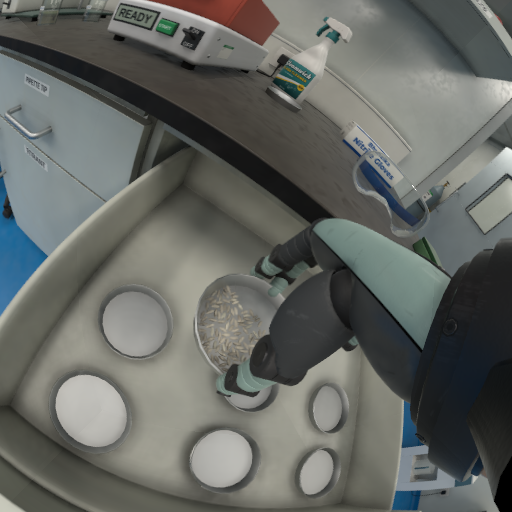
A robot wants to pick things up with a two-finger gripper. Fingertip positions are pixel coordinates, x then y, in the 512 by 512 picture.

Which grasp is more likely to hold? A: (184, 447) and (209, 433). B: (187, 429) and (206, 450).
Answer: B

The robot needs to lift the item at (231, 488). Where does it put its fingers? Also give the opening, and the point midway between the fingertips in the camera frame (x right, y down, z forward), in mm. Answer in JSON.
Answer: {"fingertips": [[236, 459], [270, 454]], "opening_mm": 49, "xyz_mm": [-2, 250, 206]}

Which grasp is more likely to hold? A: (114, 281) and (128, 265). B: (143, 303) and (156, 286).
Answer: B

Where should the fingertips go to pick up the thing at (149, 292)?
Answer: [[157, 330], [179, 337]]

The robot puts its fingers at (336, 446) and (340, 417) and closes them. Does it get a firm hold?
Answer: No

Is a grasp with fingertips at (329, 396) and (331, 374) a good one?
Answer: Yes

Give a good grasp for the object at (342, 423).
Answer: [[332, 399], [345, 387]]

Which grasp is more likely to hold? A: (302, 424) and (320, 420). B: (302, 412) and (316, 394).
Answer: A

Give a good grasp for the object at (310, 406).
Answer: [[298, 401], [320, 410]]

